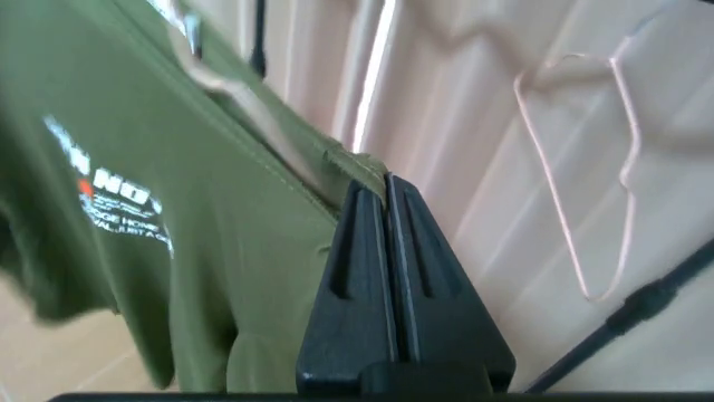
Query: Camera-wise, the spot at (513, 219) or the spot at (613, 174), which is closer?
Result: the spot at (613, 174)
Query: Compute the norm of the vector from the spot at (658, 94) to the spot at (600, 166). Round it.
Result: 5 inches
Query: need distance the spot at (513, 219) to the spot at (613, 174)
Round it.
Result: 8 inches
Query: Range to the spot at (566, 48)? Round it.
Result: 21 inches
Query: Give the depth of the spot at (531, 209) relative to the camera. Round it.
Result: 28 inches
